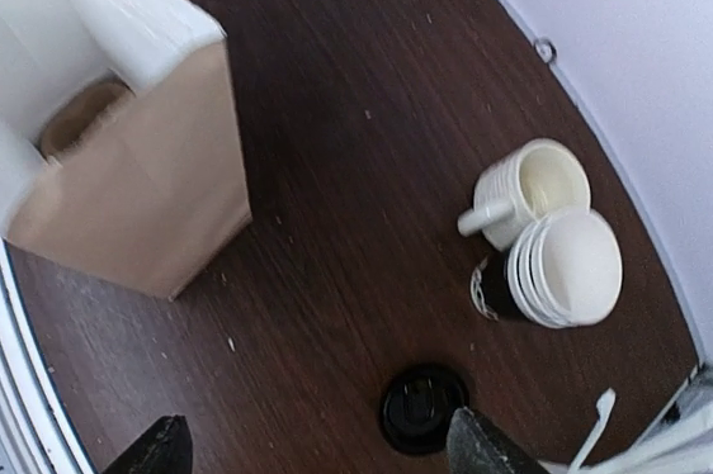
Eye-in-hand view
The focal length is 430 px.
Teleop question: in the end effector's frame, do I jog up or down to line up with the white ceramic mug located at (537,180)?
Down

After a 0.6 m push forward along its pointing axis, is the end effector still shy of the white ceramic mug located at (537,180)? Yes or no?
No

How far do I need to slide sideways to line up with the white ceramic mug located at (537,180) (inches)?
Right by 8.8 in

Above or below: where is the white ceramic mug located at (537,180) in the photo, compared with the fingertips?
Above

